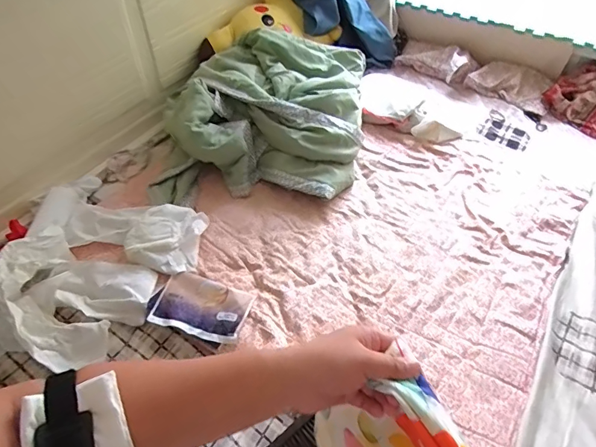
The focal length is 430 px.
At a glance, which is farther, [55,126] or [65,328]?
[55,126]

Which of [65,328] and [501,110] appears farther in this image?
[501,110]

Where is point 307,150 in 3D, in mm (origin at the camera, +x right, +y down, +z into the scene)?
(25, -198, 1163)

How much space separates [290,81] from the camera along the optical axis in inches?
50.82

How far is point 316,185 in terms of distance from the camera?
115.3 centimetres

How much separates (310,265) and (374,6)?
115.3cm

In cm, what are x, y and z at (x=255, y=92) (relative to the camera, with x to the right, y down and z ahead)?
(-12.0, -37.4, 122.1)

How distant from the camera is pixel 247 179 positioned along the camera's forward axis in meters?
1.111

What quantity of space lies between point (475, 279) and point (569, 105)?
88.0 centimetres

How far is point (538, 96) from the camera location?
60.25 inches

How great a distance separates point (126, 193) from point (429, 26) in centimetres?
126.5

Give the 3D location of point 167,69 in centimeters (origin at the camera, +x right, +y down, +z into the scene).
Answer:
(-40.3, -47.8, 133.0)

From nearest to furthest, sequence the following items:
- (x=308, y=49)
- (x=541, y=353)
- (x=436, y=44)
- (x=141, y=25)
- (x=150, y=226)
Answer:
1. (x=541, y=353)
2. (x=150, y=226)
3. (x=141, y=25)
4. (x=308, y=49)
5. (x=436, y=44)

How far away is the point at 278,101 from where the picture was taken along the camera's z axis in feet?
3.887

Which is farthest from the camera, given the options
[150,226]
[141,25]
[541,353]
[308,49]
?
[308,49]

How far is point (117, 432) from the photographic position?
299mm

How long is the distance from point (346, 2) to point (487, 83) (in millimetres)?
604

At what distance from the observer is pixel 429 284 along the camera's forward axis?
100.1cm

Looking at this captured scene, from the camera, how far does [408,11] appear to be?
5.451 ft

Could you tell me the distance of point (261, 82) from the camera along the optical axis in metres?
1.297

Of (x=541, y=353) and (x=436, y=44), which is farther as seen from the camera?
(x=436, y=44)

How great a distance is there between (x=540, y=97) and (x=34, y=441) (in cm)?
173.1

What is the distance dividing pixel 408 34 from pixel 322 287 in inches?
47.13
